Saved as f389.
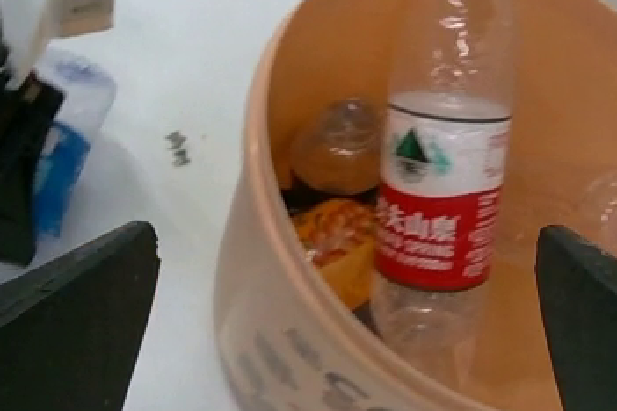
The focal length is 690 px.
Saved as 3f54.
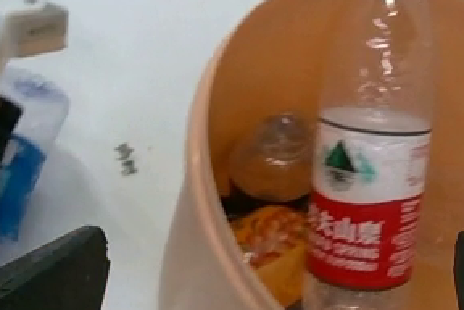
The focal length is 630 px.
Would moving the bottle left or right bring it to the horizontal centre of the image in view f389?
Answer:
left
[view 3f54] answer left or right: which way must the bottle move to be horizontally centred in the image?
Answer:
left
